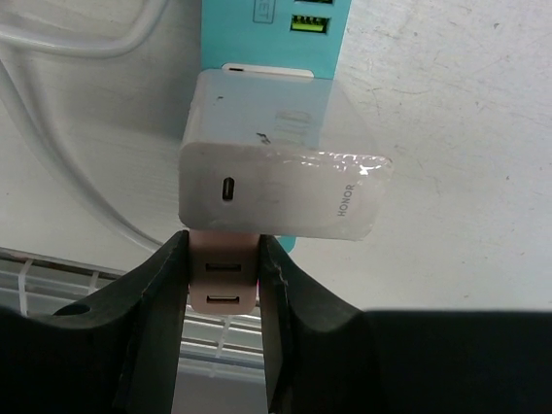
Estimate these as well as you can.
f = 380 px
How far in front of the end effector tip, along its axis, is the teal power strip (centimetres)? Format: JSON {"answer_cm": 4.6}
what is distance of the white charger to the camera
(in centimetres) Format: JSON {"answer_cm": 9.6}
Can you confirm the jaws are lined up with the teal power strip to within 3 cm? Format: JSON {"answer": false}
How far should the hand move laterally to line up with the white charger (centimetres)? Format: JSON Count left as positive. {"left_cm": -1.6}
